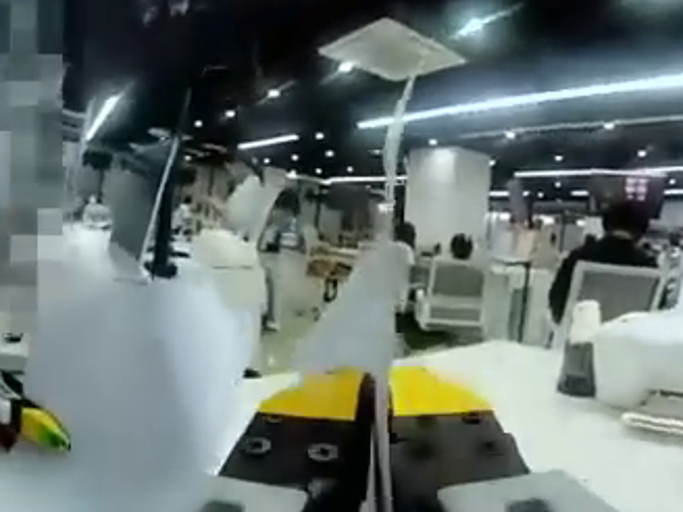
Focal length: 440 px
What's the distance from my viewpoint to pixel (x=648, y=180)? Roughly is fine. Write numbers in words.
=> ninety-seven inches
please estimate depth for pixel (x=107, y=36)
Roughly is fine. Write numbers in words.
=> thirty-two inches
Report the point-to-point distance between pixel (x=600, y=242) and pixel (x=198, y=36). Roughly is fine. Write numbers in words.
=> sixty-nine inches
how far away is pixel (x=496, y=42) from the camera in this shot
Roughly is fine. Write numbers in words.
=> one hundred twenty-seven inches
Is pixel (x=198, y=36) farther from the camera than pixel (x=600, y=242), or is it the other way around?
=> pixel (x=600, y=242)
Find the real distance, not the image one, between pixel (x=573, y=452) and pixel (x=496, y=42). Roughly is fine. Write numbers in words.
=> one hundred forty inches
